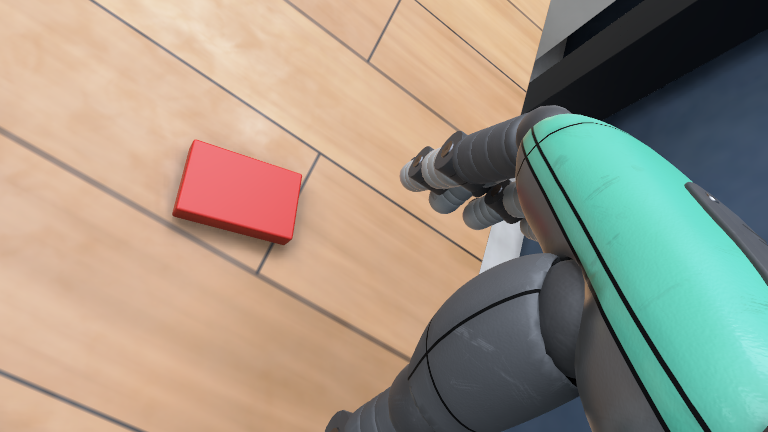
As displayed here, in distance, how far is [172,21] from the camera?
44.6 cm

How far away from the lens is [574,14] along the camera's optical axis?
6.168 feet

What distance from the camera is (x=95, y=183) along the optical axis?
37.2 centimetres

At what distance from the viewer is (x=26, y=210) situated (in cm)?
34.5

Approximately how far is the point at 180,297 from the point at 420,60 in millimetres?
367

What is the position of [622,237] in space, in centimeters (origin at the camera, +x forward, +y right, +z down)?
(9.1, 4.1, 0.4)

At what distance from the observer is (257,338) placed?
15.59 inches

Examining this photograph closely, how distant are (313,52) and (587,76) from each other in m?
1.321

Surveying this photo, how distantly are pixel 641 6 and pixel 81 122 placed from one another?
5.289 feet

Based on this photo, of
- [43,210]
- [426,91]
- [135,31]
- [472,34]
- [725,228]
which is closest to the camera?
[725,228]

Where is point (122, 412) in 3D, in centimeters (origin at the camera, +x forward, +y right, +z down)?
(33.6, -16.6, 12.5)

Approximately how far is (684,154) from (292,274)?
1.347 metres

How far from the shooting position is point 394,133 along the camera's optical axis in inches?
21.09

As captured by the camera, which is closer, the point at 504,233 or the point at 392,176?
the point at 392,176

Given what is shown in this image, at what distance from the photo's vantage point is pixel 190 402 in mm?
358

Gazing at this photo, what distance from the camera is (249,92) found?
46.3cm

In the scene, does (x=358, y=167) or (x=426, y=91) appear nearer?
(x=358, y=167)

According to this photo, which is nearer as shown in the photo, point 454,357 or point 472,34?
point 454,357

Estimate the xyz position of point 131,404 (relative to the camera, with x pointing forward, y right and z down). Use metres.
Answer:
(0.340, -0.163, 0.121)

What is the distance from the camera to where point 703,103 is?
1.468m

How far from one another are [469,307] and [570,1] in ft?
6.586

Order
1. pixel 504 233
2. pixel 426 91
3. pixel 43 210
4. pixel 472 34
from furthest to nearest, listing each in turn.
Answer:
pixel 504 233, pixel 472 34, pixel 426 91, pixel 43 210

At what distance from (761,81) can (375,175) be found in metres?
1.308
